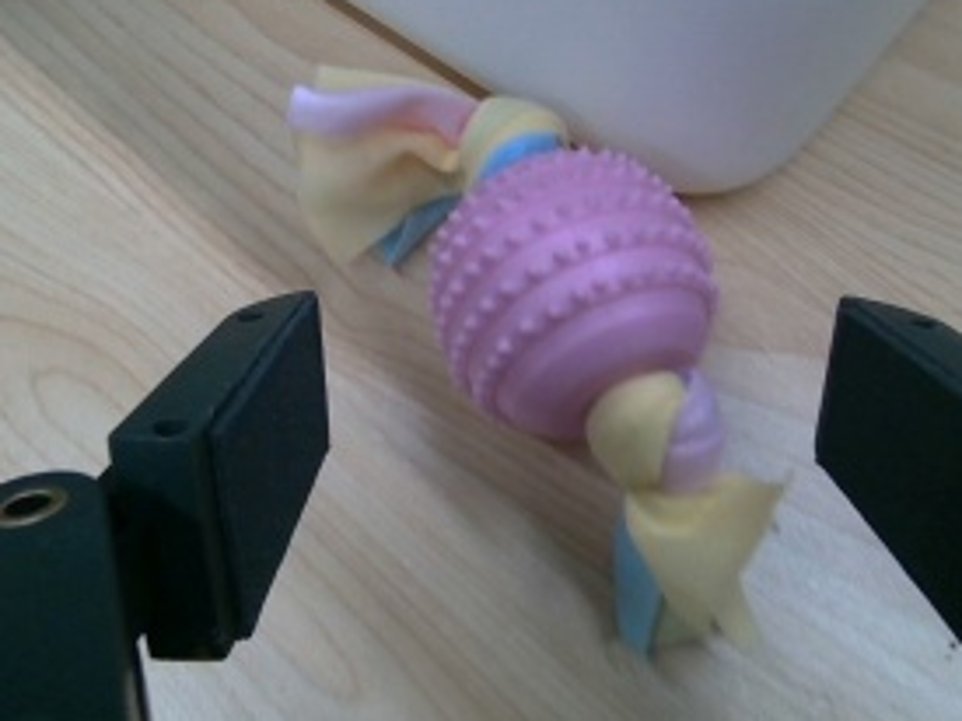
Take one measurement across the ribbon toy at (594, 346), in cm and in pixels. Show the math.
Real size ≈ 11.4 cm
Edge pixels: (389, 78), (751, 550)
Size in pixels = √((751 - 389)² + (550 - 78)²) = 595 px
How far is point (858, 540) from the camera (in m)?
0.162
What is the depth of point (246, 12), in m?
0.231
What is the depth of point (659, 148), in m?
0.179
